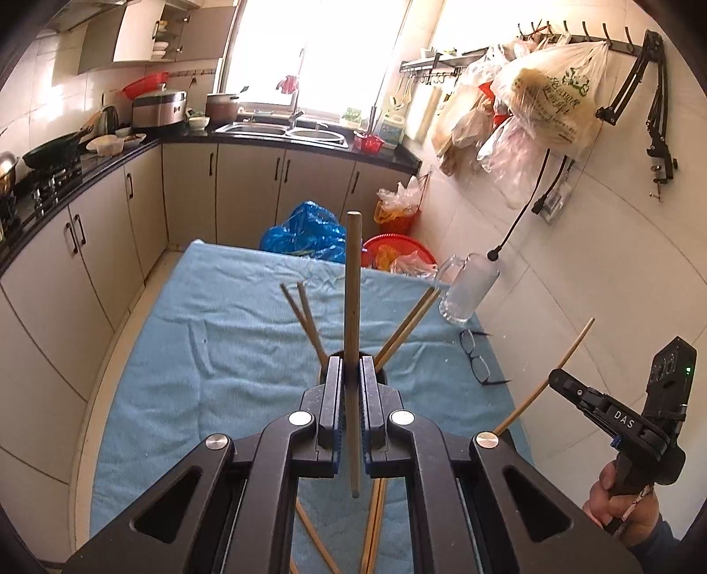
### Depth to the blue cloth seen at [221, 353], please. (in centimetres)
38.2

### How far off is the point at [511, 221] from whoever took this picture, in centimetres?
68.1

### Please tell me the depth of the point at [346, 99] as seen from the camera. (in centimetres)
153.1

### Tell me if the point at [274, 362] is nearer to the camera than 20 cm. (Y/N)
N

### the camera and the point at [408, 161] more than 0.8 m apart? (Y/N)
Y

